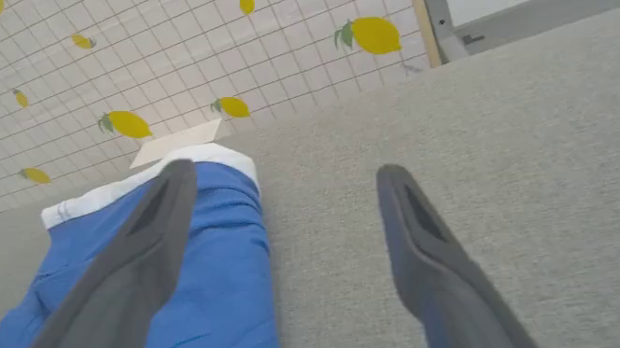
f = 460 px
farther from camera: the spot at pixel <279, 107> or the spot at pixel <245, 209>? -> The spot at pixel <279, 107> is the farther one.
Depth reading at the spot at pixel <418, 14>? -> It's about 836 millimeters away.
Need depth of the spot at pixel <523, 232> from the camera. -> Looks like 234 millimeters.
please estimate depth for the spot at pixel <158, 198> -> 92 millimeters, roughly.
Estimate how far from the lens the spot at pixel <42, 300> is. -> It's roughly 272 millimeters from the lens.
